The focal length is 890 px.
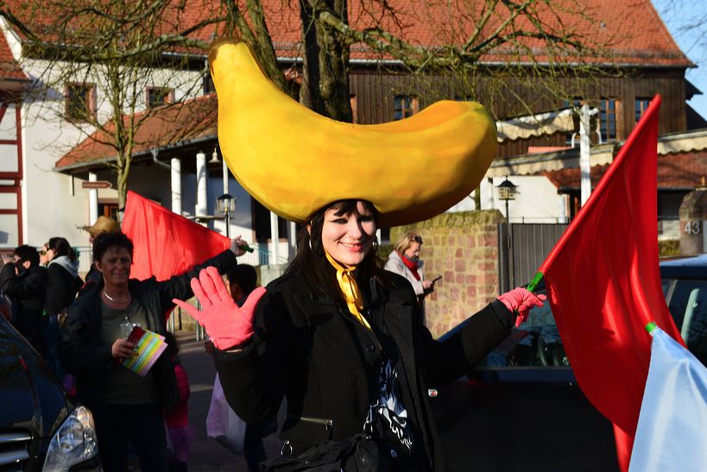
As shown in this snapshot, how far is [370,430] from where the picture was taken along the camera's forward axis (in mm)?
2619

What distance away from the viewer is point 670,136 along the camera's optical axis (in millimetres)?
18422

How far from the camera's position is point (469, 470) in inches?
190

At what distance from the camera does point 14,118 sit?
26859 millimetres

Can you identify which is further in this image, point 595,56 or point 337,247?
point 595,56

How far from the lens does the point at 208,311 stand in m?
2.43

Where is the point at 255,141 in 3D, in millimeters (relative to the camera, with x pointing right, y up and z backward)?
(-299, 291, -2740)

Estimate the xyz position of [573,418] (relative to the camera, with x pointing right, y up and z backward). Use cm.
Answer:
(113, -94, -460)

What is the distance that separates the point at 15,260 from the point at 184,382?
5.30 m

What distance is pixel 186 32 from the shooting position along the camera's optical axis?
11406mm

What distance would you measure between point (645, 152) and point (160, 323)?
112 inches

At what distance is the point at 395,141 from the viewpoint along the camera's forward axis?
112 inches

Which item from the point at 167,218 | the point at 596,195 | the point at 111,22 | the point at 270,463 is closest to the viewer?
the point at 270,463

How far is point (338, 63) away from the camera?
10492 mm

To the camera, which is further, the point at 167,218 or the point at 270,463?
the point at 167,218

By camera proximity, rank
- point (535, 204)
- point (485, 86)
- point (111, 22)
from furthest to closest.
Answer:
point (535, 204)
point (485, 86)
point (111, 22)

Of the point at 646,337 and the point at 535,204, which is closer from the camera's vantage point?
the point at 646,337

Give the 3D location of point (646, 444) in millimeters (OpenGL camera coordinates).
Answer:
(918, -655, -2803)

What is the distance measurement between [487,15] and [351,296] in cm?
884

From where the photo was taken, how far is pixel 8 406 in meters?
3.73

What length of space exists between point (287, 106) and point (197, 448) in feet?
16.9

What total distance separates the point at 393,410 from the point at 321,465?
308mm

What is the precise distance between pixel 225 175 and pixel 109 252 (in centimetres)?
1841
